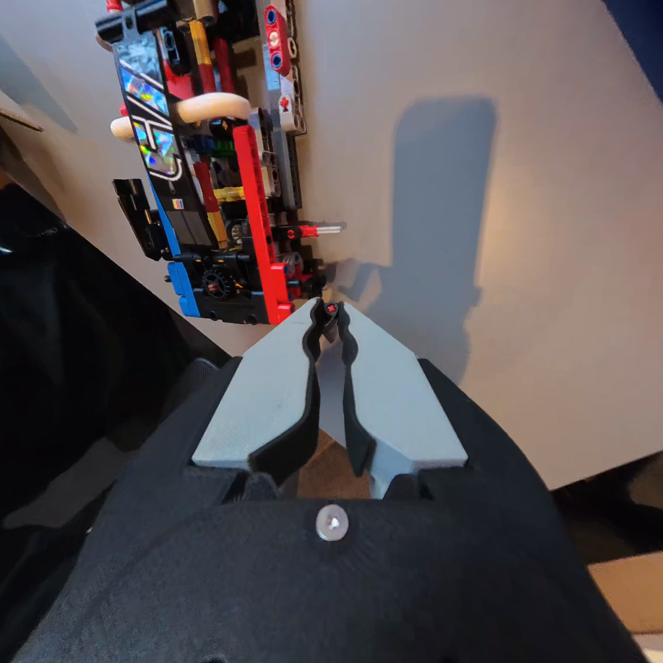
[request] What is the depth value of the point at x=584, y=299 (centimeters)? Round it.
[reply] About 15 cm
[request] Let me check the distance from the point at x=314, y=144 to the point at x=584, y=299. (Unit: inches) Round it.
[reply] About 7 in
